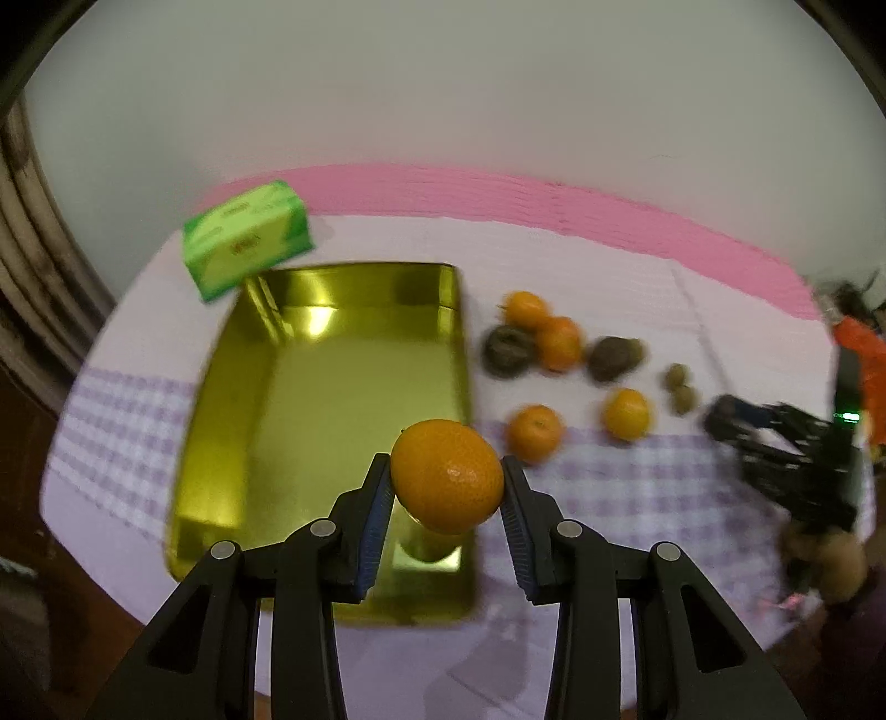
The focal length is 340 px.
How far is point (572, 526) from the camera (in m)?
0.073
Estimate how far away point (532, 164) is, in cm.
40.2
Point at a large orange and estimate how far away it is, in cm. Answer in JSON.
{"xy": [447, 477], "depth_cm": 9.6}
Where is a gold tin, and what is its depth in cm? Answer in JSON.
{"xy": [232, 443], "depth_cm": 20.8}
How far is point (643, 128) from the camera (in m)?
0.313
